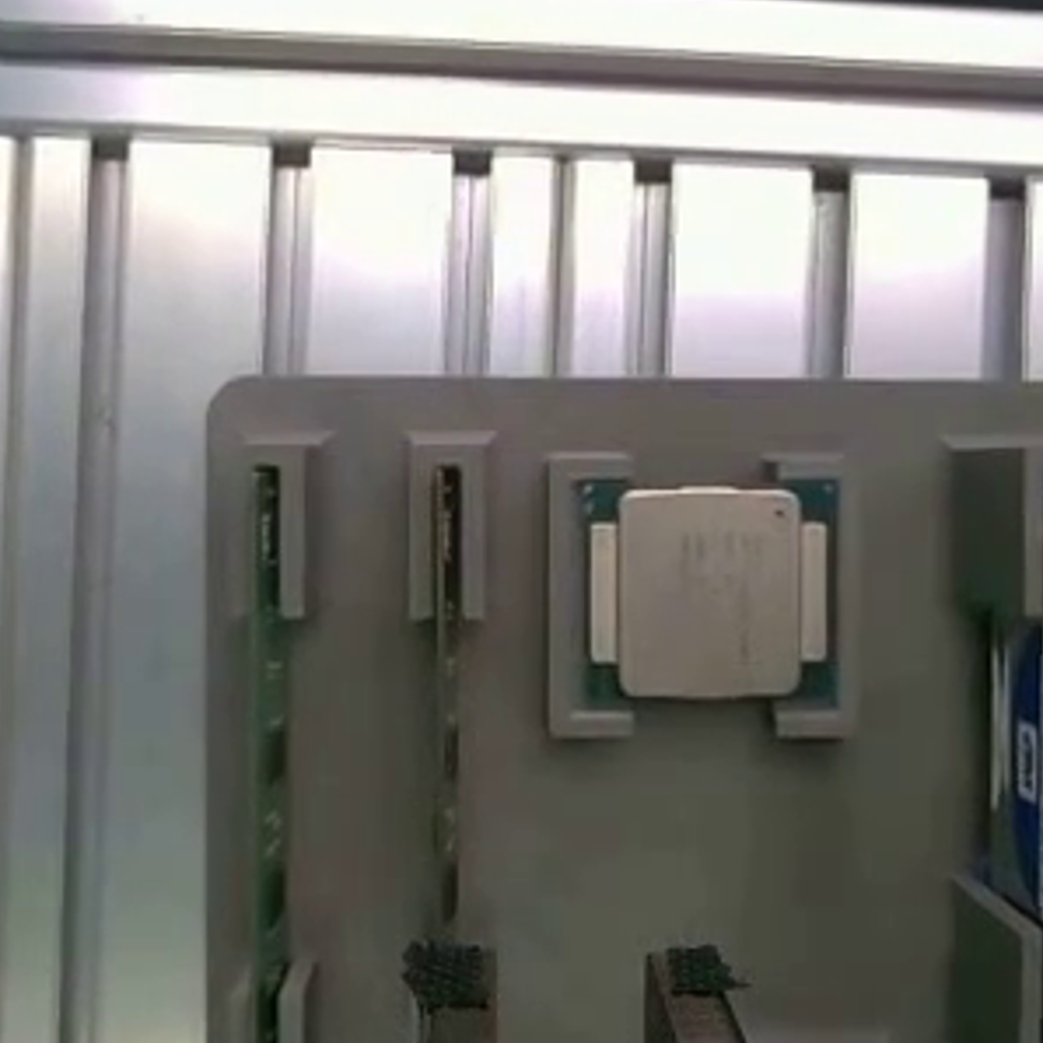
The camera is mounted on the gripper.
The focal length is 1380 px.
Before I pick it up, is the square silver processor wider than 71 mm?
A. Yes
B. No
B. No

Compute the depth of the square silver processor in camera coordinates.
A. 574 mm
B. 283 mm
B. 283 mm

